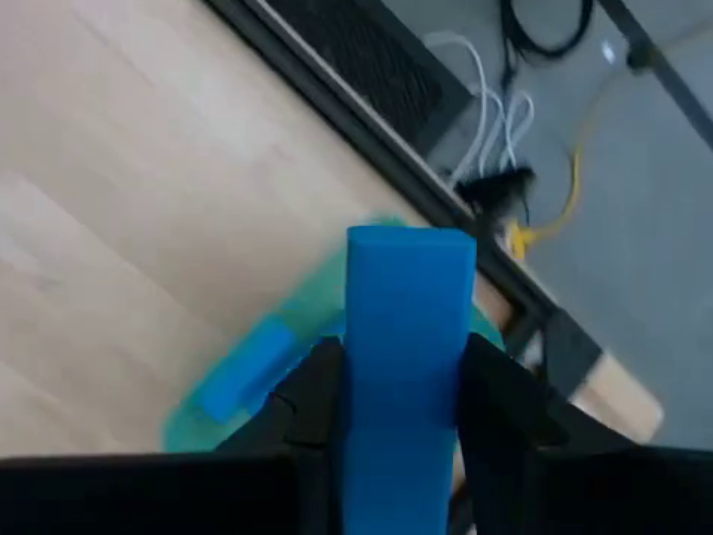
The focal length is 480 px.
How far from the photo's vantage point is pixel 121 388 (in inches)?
12.02

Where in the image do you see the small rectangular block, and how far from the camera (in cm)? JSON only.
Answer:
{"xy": [410, 357], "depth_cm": 9.2}

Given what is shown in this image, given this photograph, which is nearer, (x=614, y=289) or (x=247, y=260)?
(x=247, y=260)

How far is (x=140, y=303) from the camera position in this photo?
1.005 ft

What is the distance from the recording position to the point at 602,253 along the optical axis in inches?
55.30

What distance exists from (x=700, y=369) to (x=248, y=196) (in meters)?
1.750

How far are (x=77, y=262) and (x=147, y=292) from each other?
0.148 ft

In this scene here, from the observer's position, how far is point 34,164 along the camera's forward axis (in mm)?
285

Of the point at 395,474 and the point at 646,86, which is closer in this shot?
the point at 395,474

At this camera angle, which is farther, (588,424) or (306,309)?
(306,309)

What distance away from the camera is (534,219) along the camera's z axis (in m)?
1.327

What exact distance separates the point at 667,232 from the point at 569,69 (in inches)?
23.25

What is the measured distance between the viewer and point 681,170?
1.483 meters

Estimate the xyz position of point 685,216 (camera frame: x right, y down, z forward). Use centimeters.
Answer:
(102.2, -15.9, 149.7)

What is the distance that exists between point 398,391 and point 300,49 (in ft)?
0.920

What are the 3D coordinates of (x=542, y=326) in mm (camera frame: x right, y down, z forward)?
(143, 45, 370)

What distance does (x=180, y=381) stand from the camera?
316 millimetres

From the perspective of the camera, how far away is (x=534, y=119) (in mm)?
1311
